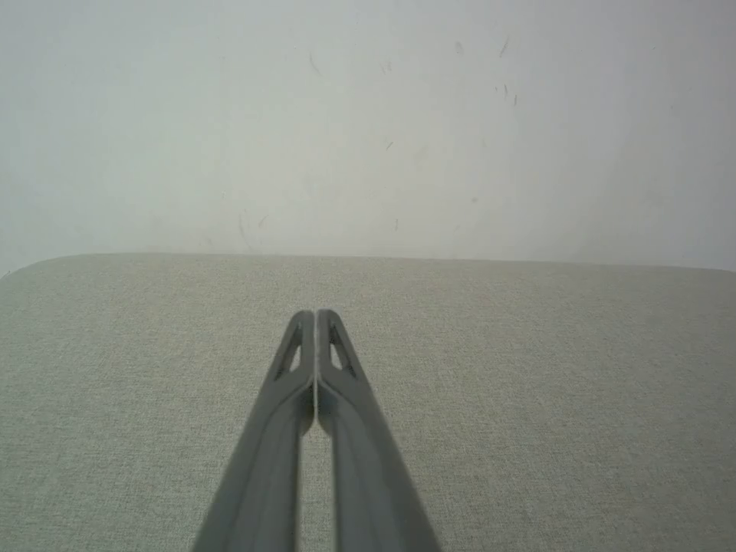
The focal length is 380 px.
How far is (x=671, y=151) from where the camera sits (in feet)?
2.123

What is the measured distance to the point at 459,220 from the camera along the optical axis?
0.665 metres

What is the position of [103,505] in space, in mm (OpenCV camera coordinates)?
(-149, 130, 198)

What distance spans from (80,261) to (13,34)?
31.5 cm

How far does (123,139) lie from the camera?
516mm

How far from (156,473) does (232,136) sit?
46.4 cm

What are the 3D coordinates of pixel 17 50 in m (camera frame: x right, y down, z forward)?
(-0.466, -0.302, 0.434)

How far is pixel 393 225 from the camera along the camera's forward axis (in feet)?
2.147

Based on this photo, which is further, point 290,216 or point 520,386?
point 290,216

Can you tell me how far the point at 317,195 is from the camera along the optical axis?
0.606 m

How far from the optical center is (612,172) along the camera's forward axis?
65.4 cm

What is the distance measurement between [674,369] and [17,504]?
0.477m

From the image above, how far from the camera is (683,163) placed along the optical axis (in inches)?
26.08

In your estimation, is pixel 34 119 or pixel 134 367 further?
pixel 34 119

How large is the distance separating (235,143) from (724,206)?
33.82 inches

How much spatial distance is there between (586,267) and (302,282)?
352 mm

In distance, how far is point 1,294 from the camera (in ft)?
1.250

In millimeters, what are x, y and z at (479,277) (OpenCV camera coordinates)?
(128, 1, 457)

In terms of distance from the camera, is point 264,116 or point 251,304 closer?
point 251,304

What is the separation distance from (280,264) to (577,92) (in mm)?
502

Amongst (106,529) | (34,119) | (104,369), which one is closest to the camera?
(106,529)

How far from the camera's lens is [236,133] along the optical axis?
21.11 inches

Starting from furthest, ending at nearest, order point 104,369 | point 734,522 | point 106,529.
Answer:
point 104,369
point 734,522
point 106,529
